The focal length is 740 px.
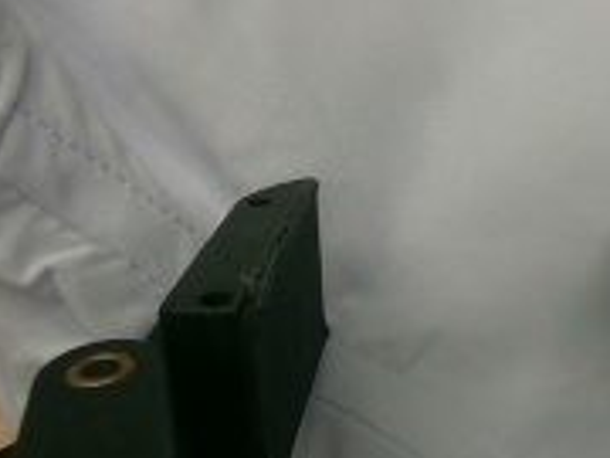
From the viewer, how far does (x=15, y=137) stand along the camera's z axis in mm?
113

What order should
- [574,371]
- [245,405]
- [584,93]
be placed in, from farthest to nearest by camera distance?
[584,93]
[574,371]
[245,405]

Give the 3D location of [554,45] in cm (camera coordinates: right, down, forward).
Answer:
(4.4, -3.3, 12.6)

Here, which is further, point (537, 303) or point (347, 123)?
point (347, 123)

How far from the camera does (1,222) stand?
0.108 m

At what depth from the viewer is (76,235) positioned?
0.353ft

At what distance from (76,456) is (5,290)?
0.048 m

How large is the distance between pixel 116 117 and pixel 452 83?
55mm

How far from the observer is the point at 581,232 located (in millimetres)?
106

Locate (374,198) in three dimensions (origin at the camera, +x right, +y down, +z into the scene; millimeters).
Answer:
(11, -5, 116)

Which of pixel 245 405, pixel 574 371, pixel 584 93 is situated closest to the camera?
pixel 245 405

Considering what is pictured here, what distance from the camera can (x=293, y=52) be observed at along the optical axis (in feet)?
0.434

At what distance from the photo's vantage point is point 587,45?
4.94 inches

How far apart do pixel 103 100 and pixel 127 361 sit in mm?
60

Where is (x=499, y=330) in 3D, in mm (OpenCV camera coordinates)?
(28, 15, 102)

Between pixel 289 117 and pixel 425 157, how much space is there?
0.024m

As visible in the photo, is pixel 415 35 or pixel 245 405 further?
pixel 415 35

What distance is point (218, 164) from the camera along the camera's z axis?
4.63 inches

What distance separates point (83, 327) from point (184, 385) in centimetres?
3.1

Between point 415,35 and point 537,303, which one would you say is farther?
point 415,35

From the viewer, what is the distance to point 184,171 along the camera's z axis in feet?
0.380

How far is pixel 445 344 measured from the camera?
0.103 meters
